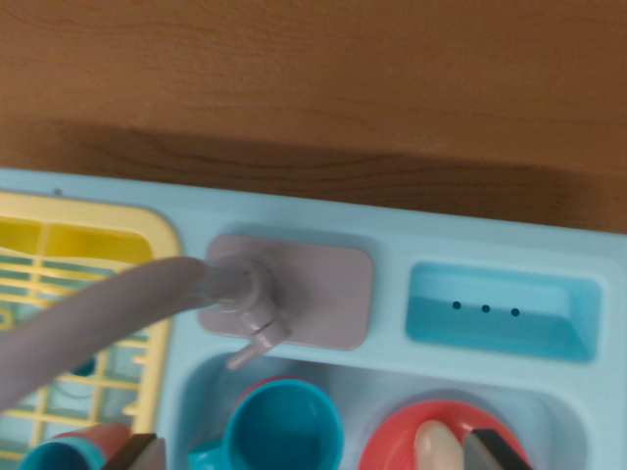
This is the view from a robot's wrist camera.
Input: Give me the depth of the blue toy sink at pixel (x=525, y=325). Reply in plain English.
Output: Somewhere near 338 millimetres.
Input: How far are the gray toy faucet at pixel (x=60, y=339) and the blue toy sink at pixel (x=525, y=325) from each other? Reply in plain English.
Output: I get 265 millimetres.
